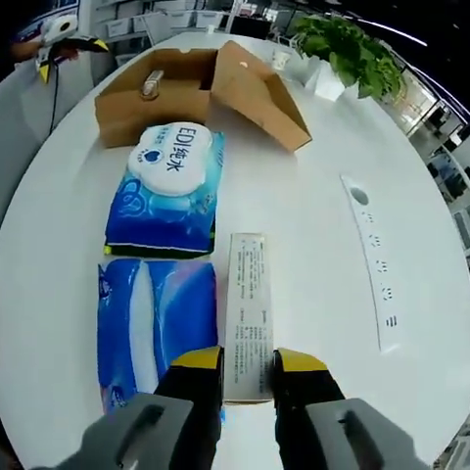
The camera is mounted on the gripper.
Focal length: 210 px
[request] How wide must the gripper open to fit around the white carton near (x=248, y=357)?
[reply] The white carton near (x=248, y=357): about 2.7cm.
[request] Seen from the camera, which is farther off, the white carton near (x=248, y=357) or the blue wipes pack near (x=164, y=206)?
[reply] The blue wipes pack is more distant.
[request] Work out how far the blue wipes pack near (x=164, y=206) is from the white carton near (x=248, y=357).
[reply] roughly 12.5cm
